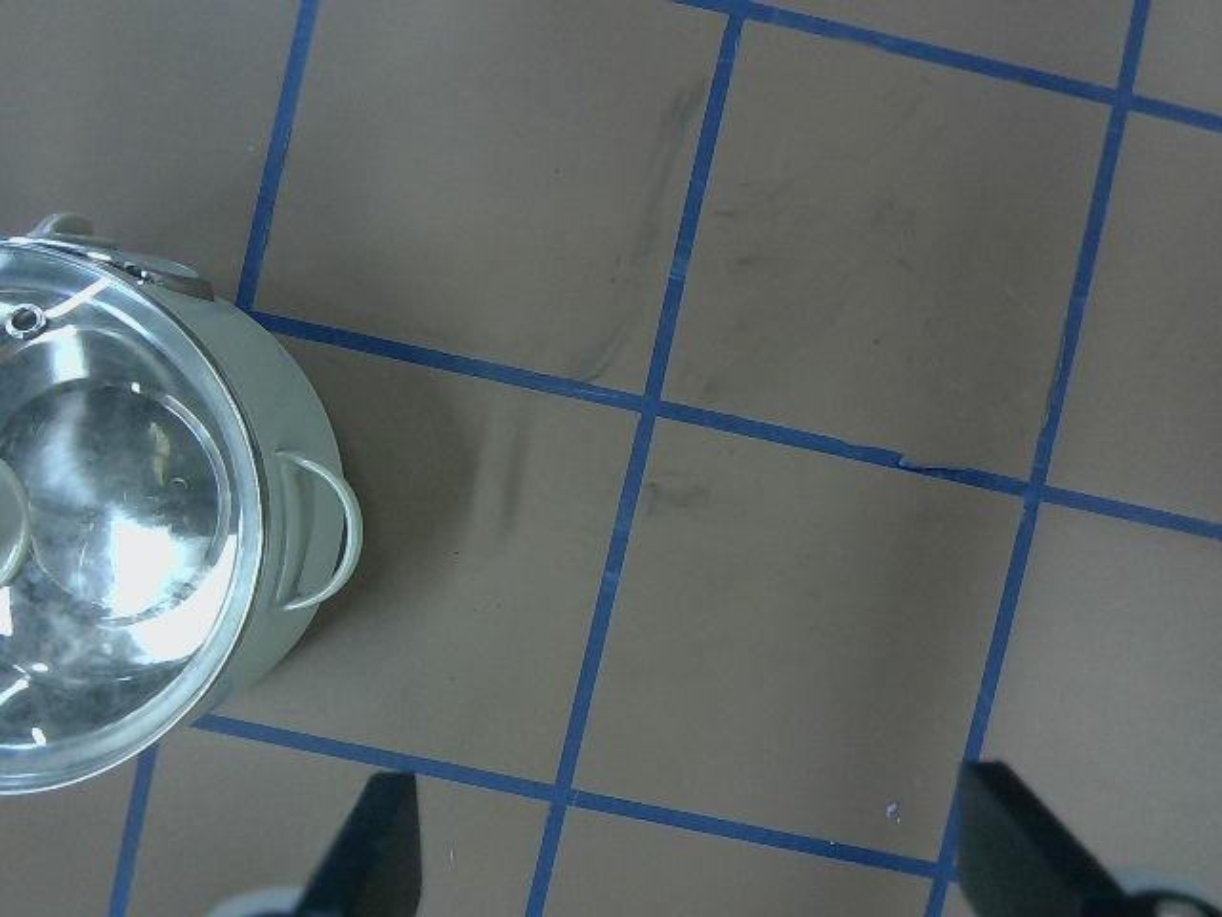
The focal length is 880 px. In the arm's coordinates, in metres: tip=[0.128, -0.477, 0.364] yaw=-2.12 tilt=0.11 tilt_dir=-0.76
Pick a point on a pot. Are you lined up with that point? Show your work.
Pot: at (180, 514)
Going straight down, the gripper lands at: (624, 565)
Offset right in the image ≈ -0.231 m
Offset up in the image ≈ 0.038 m
Image right, in the arm's axes = (cos(yaw), sin(yaw)) = (cos(-2.12), sin(-2.12)) = (-0.522, -0.853)
Image up, in the arm's axes = (-sin(yaw), cos(yaw)) = (0.853, -0.522)
Move = offset right × image right + offset up × image up = -0.231 × (-0.522, -0.853) + 0.038 × (0.853, -0.522) = (0.153, 0.177) m
New position = tip + move = (0.128, -0.477) + (0.153, 0.177) = (0.281, -0.300) m
Length of the move = √(0.153² + 0.177²) = 0.234 m
Lined up (within 0.02 m)? 0.234 ≥ 0.02, so no
